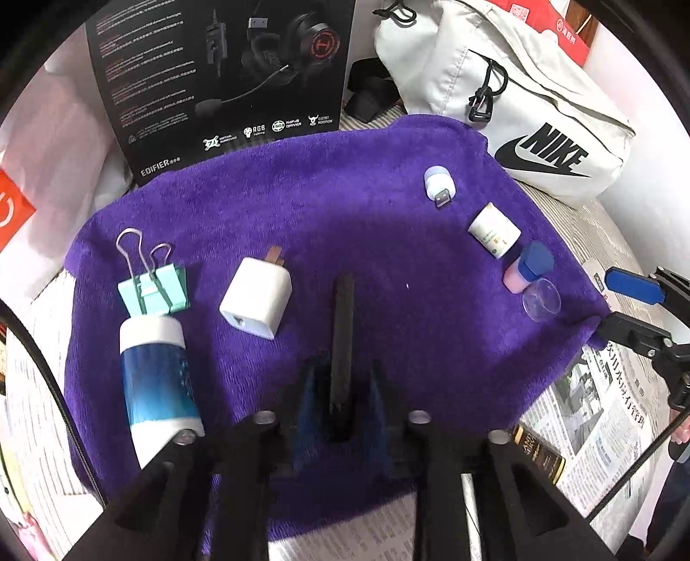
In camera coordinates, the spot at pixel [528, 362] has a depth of 13cm.
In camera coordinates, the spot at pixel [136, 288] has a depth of 12cm.
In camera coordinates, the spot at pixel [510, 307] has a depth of 15cm.
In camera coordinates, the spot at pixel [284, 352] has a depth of 13cm.
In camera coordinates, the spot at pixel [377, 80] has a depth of 24cm.
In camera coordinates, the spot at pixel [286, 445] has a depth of 7cm.
